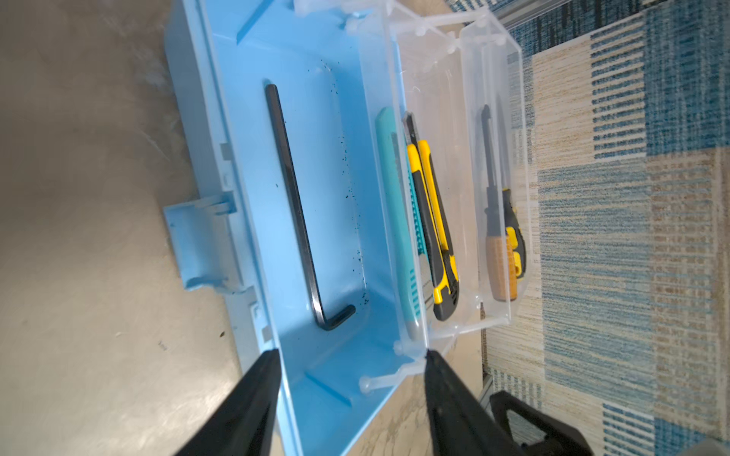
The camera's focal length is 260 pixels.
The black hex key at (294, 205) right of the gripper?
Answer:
No.
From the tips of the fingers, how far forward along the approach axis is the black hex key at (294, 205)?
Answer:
13.4 cm.
